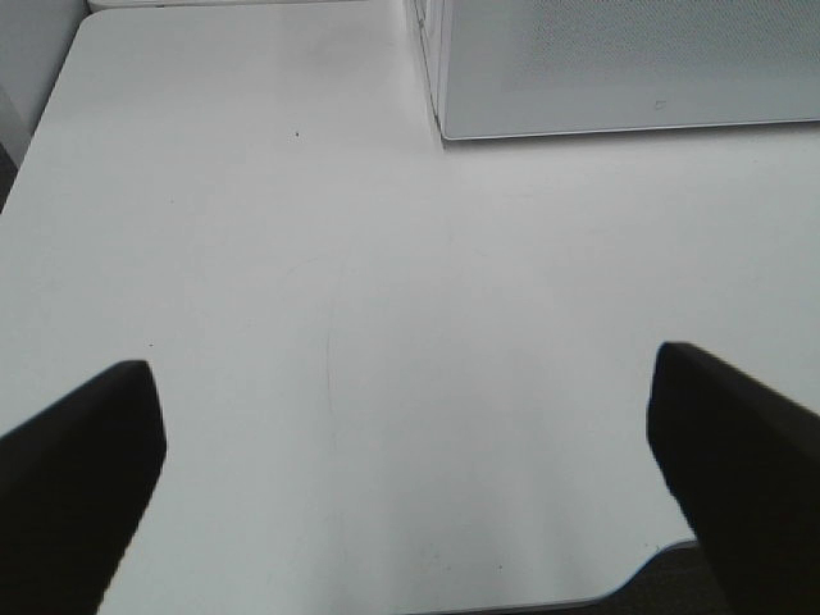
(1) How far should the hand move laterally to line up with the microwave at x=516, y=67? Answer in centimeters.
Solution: 8.9 to the right
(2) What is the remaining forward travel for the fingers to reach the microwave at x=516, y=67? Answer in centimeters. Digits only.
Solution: 40.8
